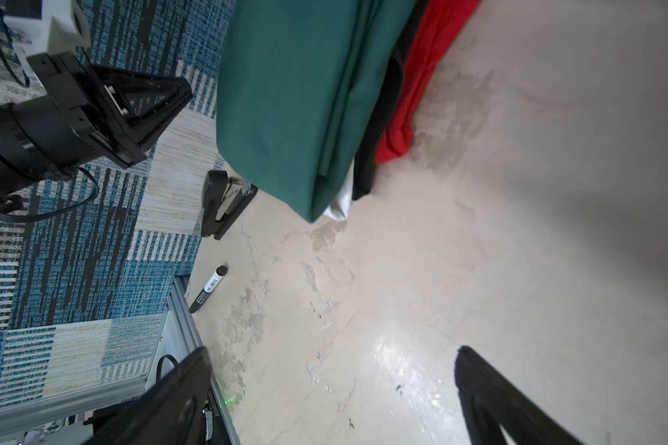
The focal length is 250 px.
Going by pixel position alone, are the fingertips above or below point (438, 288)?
below
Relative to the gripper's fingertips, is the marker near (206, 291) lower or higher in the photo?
higher
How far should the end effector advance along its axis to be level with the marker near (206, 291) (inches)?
11.3 in
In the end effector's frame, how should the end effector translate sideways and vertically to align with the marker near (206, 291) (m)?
left 0.221 m, down 0.221 m
